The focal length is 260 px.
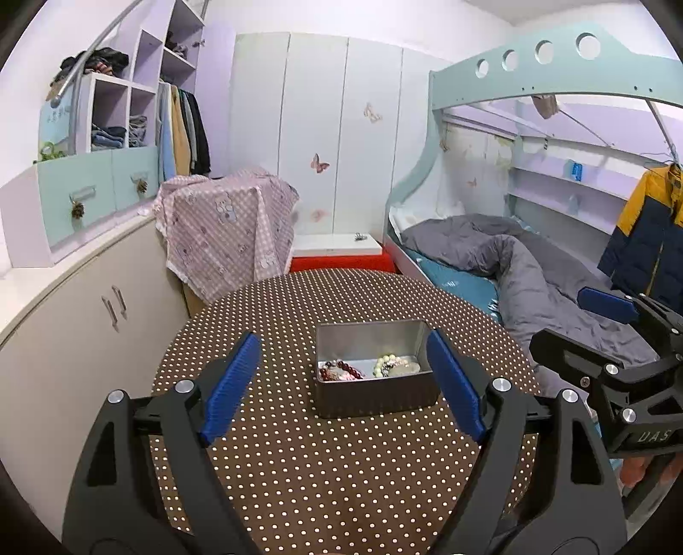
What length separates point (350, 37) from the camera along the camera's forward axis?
4.180ft

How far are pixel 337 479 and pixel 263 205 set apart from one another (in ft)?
3.127

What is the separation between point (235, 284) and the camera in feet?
3.481

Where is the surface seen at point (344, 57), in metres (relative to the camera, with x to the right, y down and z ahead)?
(0.011, -1.353, 1.337)

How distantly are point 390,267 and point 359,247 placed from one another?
228mm

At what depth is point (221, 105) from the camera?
1275 millimetres

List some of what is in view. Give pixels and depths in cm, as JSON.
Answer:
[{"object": "dotted tabletop", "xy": [299, 470], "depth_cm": 19.1}, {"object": "metal tin", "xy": [376, 395], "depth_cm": 24.2}]

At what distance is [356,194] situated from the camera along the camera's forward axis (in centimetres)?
174.6

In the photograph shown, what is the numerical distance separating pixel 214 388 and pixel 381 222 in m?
1.842

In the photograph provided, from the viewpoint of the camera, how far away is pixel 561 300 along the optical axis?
2.714ft

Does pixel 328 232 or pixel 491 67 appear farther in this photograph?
pixel 328 232

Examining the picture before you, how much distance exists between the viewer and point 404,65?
1.404 metres

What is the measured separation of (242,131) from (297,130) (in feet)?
1.159

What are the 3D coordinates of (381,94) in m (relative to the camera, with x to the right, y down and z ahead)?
(0.255, -1.125, 1.483)

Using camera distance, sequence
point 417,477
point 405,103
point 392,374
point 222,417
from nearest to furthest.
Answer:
point 222,417 → point 417,477 → point 392,374 → point 405,103

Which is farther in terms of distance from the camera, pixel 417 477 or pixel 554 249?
pixel 554 249

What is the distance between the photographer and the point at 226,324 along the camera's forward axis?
0.391m

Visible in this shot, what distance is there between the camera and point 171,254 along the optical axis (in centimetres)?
94.8
